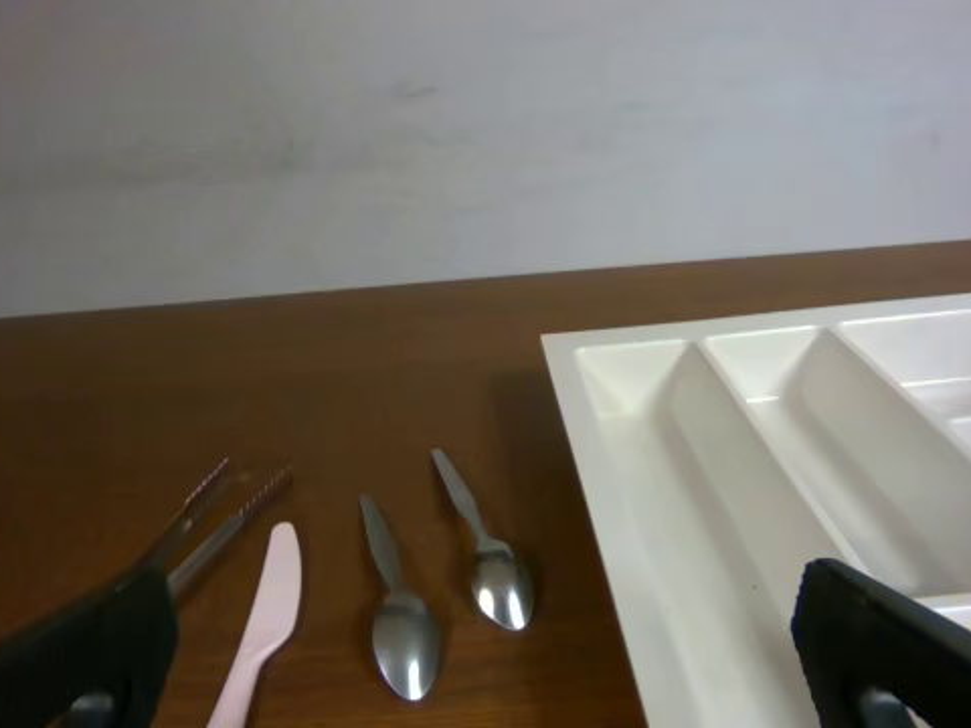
Question: Starting your eye at the spoon at [502, 583] in the image and moving it to the pink knife at [274, 613], does your gaze move left or right?
Answer: Left.

Question: Looking at a see-through print of this image from the printed side, is the spoon at [502, 583] to the left or right of the pink knife at [274, 613]?
Answer: Right.

Question: Cropping away the half of the image with the part of the tray at [895, 435], which half would be kept, right or left?
Answer: Left.

Question: If the tray at [895, 435] gets towed away from the middle of the image, which side goes first, left or right?
Answer: Right.

